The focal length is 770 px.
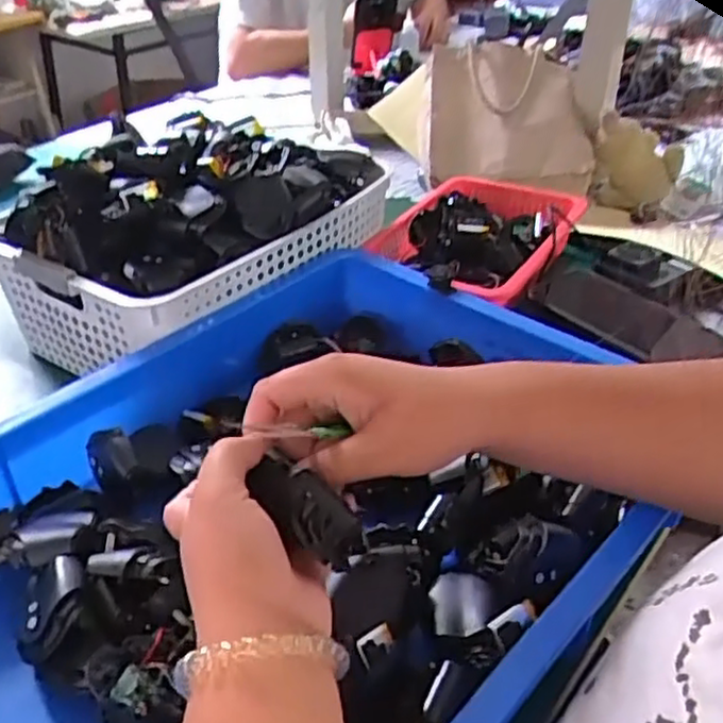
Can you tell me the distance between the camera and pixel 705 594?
1.042ft

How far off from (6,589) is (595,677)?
1.204ft

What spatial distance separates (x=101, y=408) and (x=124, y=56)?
2127mm

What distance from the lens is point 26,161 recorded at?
1.117 meters

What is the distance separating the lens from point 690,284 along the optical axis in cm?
77.5

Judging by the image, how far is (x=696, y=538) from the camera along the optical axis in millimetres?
440

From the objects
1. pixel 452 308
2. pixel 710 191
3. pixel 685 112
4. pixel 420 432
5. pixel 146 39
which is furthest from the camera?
pixel 146 39

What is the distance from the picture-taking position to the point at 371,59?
1495 mm

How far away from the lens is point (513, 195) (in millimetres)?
914

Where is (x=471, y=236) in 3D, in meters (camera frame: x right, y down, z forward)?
(0.114, -0.130, 0.800)

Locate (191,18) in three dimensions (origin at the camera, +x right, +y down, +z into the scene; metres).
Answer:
(-0.546, -1.105, 2.484)

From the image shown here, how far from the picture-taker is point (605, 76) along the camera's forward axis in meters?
1.030

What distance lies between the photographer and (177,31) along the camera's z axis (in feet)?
8.065

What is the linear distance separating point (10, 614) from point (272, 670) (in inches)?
11.05

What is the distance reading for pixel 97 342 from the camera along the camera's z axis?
659 millimetres

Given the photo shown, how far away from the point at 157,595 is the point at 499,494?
0.744 feet

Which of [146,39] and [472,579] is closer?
[472,579]

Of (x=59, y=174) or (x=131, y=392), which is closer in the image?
(x=131, y=392)

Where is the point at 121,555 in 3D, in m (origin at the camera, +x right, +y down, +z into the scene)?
(-0.143, 0.115, 0.458)

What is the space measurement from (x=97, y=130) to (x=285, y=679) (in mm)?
1218

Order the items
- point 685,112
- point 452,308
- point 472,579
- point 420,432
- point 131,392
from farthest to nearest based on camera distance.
point 685,112, point 452,308, point 131,392, point 472,579, point 420,432

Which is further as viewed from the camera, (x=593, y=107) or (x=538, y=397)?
(x=593, y=107)

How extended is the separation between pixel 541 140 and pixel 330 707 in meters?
0.831
